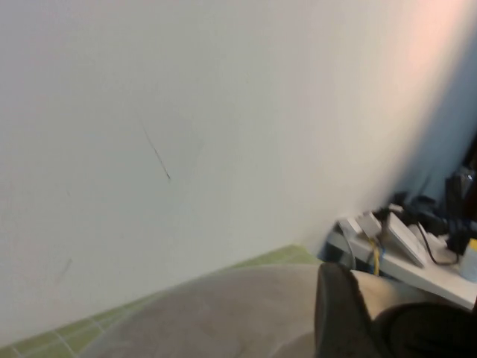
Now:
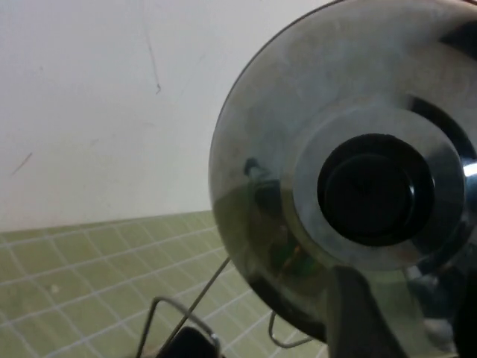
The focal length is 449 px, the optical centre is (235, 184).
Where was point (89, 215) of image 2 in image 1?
[123, 293]
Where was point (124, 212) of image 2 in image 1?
[155, 282]
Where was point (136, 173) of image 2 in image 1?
[156, 245]
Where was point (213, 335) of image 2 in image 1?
out of view
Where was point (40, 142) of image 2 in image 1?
[63, 246]
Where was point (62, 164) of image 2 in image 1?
[87, 258]
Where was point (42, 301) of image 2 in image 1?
out of view
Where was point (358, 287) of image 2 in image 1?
on the gripper
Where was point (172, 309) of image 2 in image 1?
out of view
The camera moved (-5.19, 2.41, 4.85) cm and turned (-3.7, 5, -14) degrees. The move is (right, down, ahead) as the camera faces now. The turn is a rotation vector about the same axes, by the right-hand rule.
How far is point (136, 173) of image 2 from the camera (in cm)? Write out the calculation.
Match in image 1: (156, 245)
Lens distortion: small
Corrected for the turn = (156, 245) rotated by (3.7, -5, 14) degrees = (107, 191)
Shift in x = 107 − 136 = -29 px
Pixels from centre = 107 − 235 = -128 px
Depth = (focal length × move right − pixels from centre × move ahead) / shift = (449 × (-5.19) − (-128) × 4.85) / (-29) = (-2330.31 − (-620.8)) / (-29) = -1709.51 / (-29) = 58.9 cm
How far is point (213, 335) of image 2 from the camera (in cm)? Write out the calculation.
Match in image 1: out of view, so can't triangulate
Estimated depth ≈ 53.8 cm
